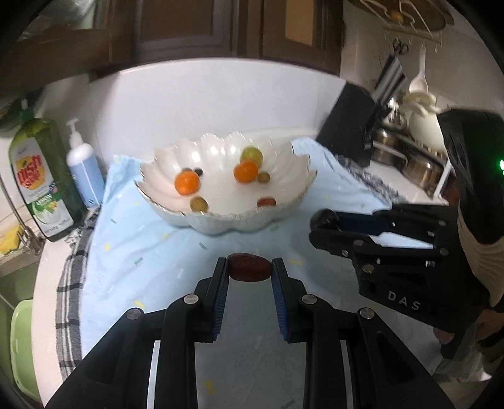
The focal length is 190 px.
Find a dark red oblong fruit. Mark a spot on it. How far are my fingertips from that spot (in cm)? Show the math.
Where the fingertips would meet: pixel (249, 264), depth ~ 13.1 cm
Dark red oblong fruit: pixel (249, 266), depth ~ 11.8 cm
Forward = object depth - fingertip depth = 11.8 - 13.1 = -1.3 cm
Right of the fingertips ~ 0.0 cm
Down from the fingertips ~ -0.1 cm
Distance = sqrt(forward**2 + right**2 + down**2) = sqrt((-1.3)**2 + 0.0**2 + (-0.1)**2) = 1.3 cm
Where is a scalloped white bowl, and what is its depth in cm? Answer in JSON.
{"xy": [164, 157], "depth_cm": 33.4}
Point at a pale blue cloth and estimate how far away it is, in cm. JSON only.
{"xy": [142, 252], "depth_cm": 22.7}
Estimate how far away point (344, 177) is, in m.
0.408
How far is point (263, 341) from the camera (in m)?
0.156
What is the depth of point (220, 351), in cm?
14.6
